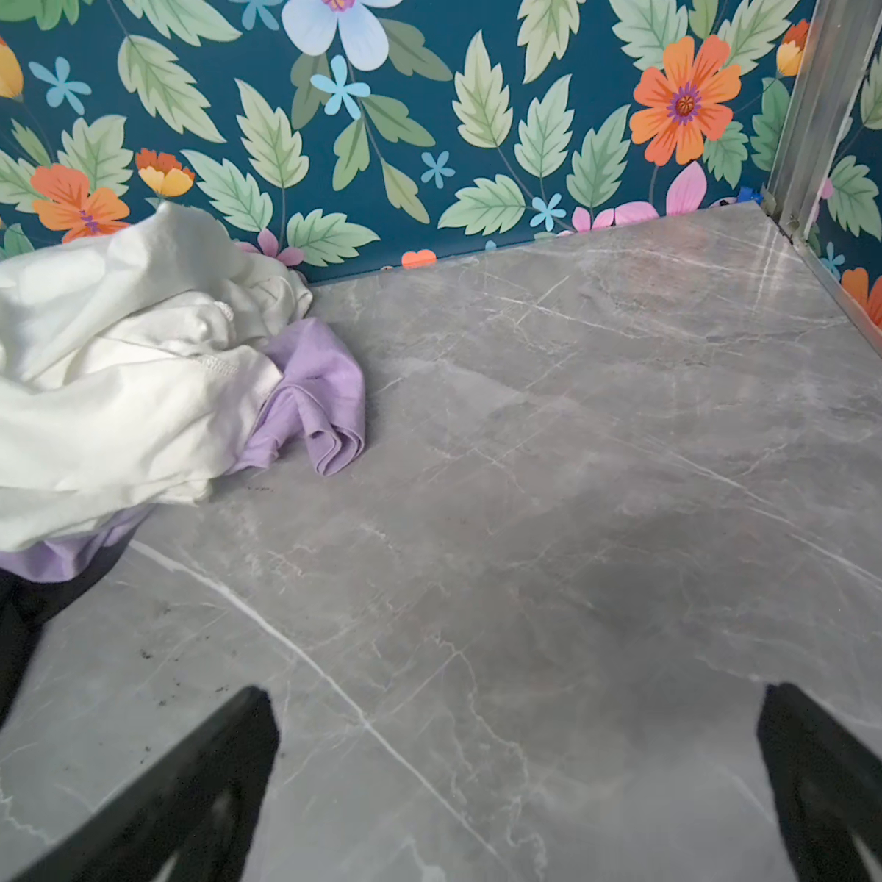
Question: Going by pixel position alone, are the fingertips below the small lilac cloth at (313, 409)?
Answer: Yes.

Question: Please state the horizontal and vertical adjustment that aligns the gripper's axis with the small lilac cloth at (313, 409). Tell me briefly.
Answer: You'd move 11.8 cm left and 3.8 cm down.

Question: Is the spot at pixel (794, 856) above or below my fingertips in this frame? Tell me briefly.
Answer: The spot at pixel (794, 856) appears below the fingertips in the frame.

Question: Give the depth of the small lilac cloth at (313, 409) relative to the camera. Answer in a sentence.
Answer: Looking through the camera, the small lilac cloth at (313, 409) is about 30.1 cm away.

